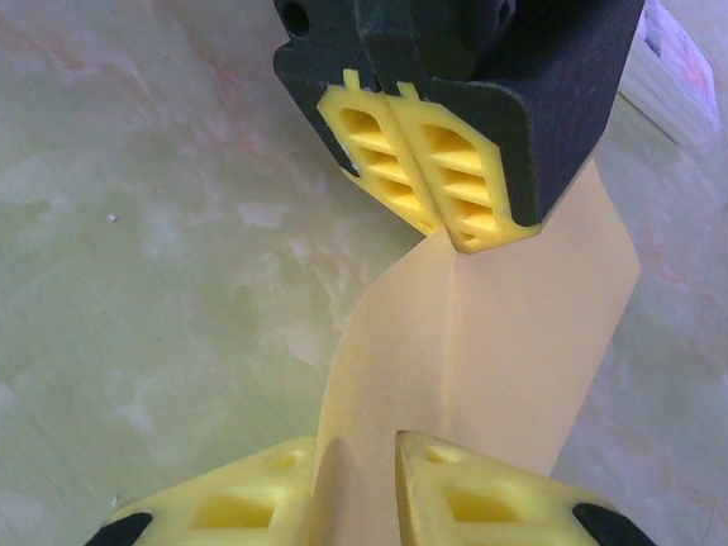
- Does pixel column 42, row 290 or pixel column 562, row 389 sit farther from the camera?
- Of pixel column 42, row 290 and pixel column 562, row 389, the more remote from the camera is pixel column 562, row 389.
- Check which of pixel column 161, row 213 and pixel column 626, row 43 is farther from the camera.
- Between pixel column 161, row 213 and pixel column 626, row 43, the more distant from the lens is pixel column 161, row 213.
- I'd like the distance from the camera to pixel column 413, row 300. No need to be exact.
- From the lens, pixel column 413, row 300 is about 14 centimeters away.
